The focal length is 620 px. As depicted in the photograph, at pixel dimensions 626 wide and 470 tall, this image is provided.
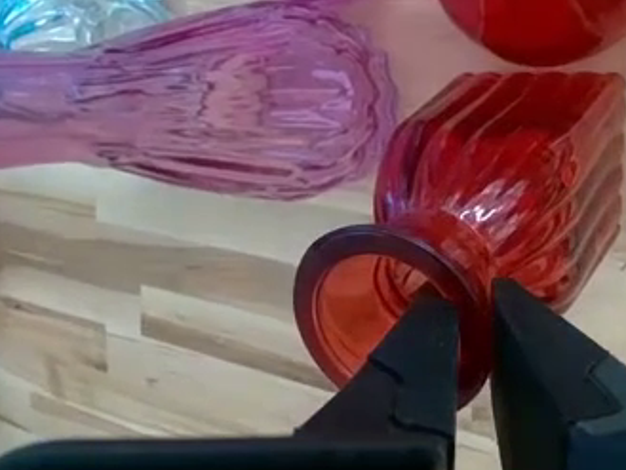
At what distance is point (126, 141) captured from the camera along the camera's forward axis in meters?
0.159

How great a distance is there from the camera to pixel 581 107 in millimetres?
134

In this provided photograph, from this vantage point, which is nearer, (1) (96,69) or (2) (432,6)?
(1) (96,69)

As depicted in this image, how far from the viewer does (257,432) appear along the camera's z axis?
0.489m

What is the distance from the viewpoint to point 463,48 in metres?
0.203

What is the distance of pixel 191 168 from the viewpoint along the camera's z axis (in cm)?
17.9

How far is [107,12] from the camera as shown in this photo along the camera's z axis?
0.788 feet

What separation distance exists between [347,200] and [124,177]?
0.647 ft

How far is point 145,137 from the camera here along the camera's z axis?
0.532ft

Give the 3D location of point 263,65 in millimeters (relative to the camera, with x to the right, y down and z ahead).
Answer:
(-14, -49, 181)

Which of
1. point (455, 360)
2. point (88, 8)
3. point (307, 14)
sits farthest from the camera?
point (88, 8)

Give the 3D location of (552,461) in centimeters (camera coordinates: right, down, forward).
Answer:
(2.5, 2.4, 6.2)

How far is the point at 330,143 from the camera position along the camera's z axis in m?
0.200

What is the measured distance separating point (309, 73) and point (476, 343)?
12.2 centimetres

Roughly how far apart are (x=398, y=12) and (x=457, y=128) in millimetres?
103

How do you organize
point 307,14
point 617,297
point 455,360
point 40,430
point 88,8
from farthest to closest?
point 40,430 > point 617,297 > point 88,8 > point 307,14 > point 455,360

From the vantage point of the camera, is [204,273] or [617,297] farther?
[204,273]

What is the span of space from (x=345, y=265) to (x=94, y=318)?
488mm

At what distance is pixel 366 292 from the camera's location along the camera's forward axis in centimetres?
11.4

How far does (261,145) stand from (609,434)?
0.480 feet

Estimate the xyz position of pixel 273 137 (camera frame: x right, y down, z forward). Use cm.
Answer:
(-1.1, -2.9, 18.8)

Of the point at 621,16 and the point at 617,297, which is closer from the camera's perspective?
the point at 621,16

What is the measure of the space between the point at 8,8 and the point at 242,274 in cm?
26.1
